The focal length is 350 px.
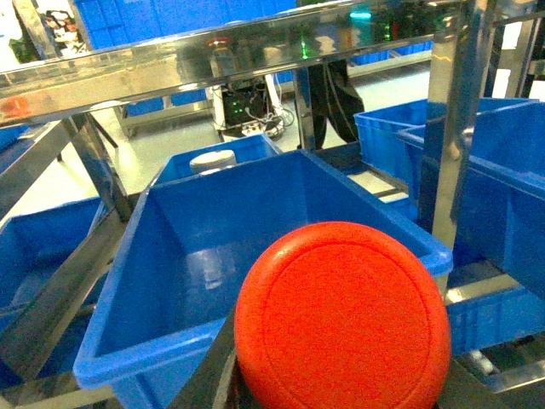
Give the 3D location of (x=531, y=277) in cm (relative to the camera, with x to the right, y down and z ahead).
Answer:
(35.0, 9.1, 46.9)

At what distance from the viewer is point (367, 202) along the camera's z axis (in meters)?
0.454

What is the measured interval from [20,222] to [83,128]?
1.570 feet

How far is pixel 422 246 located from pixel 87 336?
331 mm

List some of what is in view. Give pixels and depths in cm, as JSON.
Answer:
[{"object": "red button", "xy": [342, 317], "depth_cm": 6.2}, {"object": "white roll", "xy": [213, 158], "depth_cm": 104.1}]

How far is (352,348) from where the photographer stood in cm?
6.1

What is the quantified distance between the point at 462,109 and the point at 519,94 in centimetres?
102.8

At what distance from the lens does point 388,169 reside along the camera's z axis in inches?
39.73

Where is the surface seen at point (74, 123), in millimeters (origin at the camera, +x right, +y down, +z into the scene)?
(-566, -245, 949)

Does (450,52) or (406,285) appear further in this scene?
(450,52)

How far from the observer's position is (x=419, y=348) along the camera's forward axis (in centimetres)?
6.1

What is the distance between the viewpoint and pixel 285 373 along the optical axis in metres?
0.060

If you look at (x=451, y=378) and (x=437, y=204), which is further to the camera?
(x=437, y=204)

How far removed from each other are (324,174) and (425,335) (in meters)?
0.547

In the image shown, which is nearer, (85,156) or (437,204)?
(437,204)

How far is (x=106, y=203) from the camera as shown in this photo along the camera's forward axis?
3.588ft

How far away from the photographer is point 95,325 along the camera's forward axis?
0.322 m

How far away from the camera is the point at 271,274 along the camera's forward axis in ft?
0.209
